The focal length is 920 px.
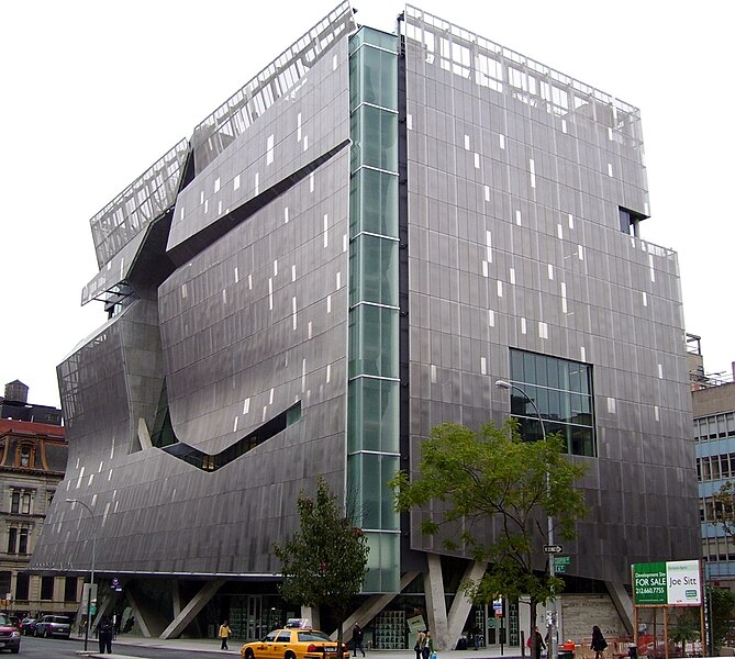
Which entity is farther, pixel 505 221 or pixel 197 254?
pixel 197 254

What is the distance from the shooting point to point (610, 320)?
212ft

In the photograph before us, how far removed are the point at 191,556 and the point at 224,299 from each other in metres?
18.3

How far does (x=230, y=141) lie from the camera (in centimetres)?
7169

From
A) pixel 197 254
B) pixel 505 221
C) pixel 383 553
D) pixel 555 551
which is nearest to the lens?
pixel 555 551

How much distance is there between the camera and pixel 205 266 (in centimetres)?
7044

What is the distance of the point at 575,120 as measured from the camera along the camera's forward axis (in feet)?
221

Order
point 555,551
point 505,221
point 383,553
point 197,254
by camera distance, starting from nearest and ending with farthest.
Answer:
point 555,551 → point 383,553 → point 505,221 → point 197,254

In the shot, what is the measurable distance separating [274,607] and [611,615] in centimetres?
2238

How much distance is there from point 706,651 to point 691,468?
31.1 meters

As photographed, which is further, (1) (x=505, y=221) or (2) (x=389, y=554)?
(1) (x=505, y=221)

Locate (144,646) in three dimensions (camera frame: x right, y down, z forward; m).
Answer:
(-13.89, 19.73, 57.50)

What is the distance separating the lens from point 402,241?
56.0 m

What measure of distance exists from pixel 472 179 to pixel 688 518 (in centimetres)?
2847

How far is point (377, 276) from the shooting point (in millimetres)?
54000

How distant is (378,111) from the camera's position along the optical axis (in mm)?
56812

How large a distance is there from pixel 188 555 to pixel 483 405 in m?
22.9

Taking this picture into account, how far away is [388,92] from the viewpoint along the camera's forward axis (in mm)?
57531

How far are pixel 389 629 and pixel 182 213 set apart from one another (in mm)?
37824

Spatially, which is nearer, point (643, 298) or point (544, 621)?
point (544, 621)

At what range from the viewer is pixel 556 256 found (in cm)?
6303

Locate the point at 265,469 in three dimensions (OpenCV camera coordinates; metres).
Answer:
(-6.32, 8.66, 57.12)

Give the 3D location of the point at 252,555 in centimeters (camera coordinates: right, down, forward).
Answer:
(-694, 1359, 5559)
